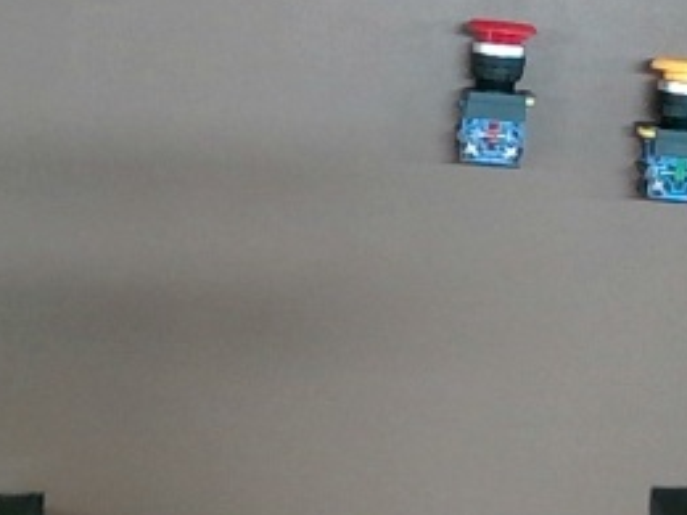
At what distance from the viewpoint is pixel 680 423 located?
59.2cm

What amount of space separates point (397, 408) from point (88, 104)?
0.797 feet

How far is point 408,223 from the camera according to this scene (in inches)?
22.58

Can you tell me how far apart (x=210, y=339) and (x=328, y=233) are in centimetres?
9.0

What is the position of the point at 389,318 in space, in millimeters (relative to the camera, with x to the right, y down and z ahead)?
(27, 33, 585)

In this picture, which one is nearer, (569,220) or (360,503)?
(569,220)

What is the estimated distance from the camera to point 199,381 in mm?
598

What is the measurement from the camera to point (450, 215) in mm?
571

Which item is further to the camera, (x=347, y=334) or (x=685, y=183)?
(x=347, y=334)

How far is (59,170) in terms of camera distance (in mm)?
575

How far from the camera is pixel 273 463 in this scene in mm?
606

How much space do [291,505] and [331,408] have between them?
2.46 inches

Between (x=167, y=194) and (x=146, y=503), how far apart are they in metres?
0.18

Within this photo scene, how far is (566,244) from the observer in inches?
22.54

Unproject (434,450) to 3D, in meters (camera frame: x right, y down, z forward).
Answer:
(0.053, 0.109, 0.601)

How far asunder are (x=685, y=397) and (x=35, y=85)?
406 mm

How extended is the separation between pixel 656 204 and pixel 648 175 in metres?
0.03

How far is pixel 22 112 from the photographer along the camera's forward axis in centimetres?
56.9

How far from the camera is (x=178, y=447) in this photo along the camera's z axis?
60.6 cm

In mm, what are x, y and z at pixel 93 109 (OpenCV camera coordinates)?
(-137, -82, 567)

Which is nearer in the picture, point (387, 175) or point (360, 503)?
point (387, 175)
